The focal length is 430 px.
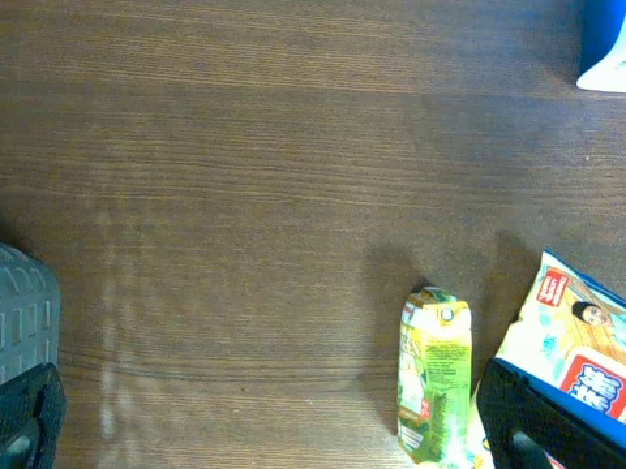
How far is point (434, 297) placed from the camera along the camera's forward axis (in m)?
0.363

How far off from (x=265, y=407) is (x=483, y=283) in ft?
0.751

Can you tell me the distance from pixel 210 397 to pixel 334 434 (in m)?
0.117

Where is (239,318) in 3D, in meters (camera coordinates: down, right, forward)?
(0.076, -0.068, 0.380)

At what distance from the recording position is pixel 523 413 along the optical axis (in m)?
0.080

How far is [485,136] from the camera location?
0.407 meters

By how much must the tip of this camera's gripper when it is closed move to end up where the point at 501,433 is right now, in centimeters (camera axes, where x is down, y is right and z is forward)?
(0.6, 4.7, -0.7)

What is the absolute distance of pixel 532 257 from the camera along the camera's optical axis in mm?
408

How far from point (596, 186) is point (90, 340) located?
1.600 ft

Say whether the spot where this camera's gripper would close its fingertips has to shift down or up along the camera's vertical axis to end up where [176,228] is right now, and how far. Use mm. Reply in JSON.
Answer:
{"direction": "up", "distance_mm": 39}

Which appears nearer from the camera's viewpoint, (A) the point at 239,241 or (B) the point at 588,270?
(A) the point at 239,241

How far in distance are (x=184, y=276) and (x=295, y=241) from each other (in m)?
0.106

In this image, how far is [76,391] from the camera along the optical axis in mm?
364

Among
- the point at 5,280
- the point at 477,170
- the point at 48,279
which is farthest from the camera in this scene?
the point at 477,170

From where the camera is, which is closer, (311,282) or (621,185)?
(311,282)

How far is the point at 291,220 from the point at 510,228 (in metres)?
0.202

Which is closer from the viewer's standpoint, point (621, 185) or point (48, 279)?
point (48, 279)

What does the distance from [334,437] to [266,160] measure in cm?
25.9

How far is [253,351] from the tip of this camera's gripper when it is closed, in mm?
298

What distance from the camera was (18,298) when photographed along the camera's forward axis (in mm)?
285

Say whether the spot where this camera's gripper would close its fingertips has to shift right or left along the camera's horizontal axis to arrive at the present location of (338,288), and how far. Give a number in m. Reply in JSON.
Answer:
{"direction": "right", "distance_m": 0.032}

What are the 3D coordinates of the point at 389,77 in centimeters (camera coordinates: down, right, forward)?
(-14.6, 7.0, 40.0)

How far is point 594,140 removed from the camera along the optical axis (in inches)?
16.42

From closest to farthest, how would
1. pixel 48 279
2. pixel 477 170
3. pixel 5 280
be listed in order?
pixel 5 280, pixel 48 279, pixel 477 170

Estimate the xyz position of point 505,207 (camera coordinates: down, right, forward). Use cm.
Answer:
(-2.5, 17.6, 40.7)

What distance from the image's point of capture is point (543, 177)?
0.411m

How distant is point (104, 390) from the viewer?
36.7cm
